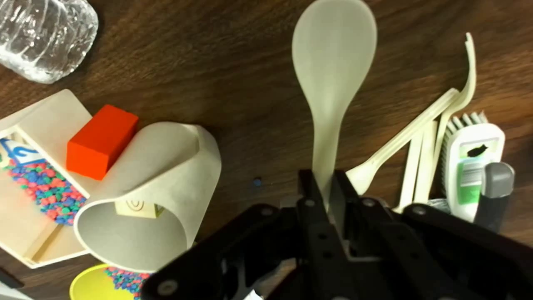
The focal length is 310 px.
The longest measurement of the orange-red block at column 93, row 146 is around 6.5cm.
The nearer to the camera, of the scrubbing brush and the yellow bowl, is the scrubbing brush.
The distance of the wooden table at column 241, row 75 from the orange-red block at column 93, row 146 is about 12.3cm.
